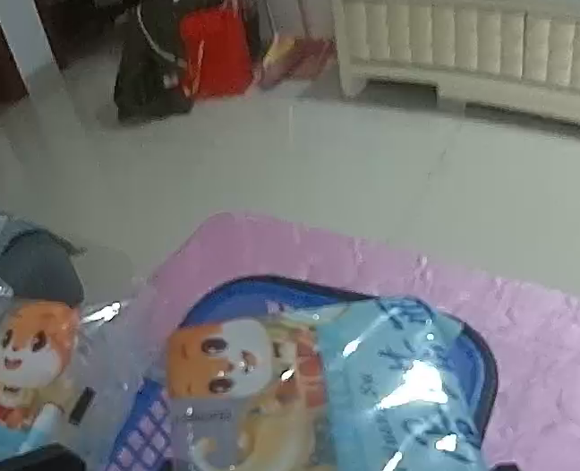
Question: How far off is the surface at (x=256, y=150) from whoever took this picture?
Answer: Close to 161.3 cm.

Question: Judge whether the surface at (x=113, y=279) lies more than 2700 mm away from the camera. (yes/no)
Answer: no

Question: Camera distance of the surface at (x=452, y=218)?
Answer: I'd say 121.9 cm.

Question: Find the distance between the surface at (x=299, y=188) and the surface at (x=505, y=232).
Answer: Somewhere around 53.5 cm.

